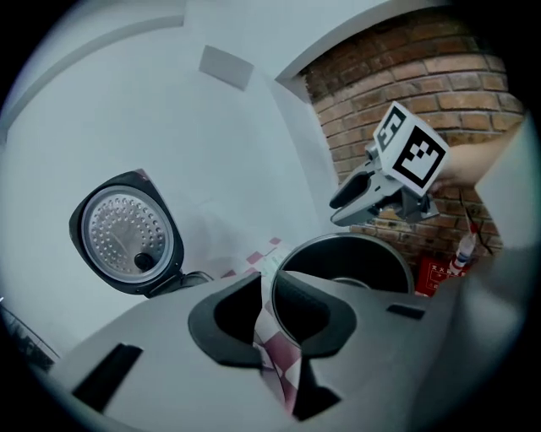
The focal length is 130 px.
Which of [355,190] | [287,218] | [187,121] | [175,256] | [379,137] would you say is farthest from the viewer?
[287,218]

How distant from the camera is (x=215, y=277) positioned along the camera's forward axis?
0.484 meters

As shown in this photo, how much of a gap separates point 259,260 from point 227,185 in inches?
13.36

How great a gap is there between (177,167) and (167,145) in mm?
90

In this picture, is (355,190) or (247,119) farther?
(247,119)

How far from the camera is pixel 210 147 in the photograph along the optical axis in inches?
17.04

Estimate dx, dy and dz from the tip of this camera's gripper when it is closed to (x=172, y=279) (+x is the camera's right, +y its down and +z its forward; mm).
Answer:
(-248, 116, 139)

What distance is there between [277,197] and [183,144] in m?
0.458

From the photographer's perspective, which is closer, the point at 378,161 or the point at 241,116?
the point at 378,161

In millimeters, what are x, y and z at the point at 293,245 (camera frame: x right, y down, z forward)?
(141, 189, 700)

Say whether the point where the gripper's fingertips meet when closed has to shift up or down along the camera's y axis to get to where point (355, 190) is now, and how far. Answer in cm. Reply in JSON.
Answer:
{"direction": "up", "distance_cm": 9.3}

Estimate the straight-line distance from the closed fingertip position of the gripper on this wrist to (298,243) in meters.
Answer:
0.643

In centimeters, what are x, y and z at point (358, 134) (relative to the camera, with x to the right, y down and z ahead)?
(35.9, -31.0, 40.0)

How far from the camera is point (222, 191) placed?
1.569 ft

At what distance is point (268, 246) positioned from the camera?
58.6cm

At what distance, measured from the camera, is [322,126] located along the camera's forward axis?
49.7 centimetres

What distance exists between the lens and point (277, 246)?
56.3cm

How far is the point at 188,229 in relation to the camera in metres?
0.422

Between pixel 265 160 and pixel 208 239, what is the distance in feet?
1.378

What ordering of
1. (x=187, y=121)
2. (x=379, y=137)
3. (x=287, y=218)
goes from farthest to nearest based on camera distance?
(x=287, y=218) > (x=187, y=121) > (x=379, y=137)

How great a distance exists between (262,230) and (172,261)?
0.393m

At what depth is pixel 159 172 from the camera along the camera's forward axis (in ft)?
1.144

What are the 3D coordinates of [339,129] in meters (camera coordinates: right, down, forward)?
(0.302, -0.354, 0.449)

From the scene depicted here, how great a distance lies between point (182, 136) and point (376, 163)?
1.852 feet

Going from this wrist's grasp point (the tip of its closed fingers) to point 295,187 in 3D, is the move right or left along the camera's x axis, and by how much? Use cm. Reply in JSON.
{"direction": "right", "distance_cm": 11.2}

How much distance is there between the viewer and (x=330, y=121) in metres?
0.459

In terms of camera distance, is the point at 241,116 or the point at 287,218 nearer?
the point at 241,116
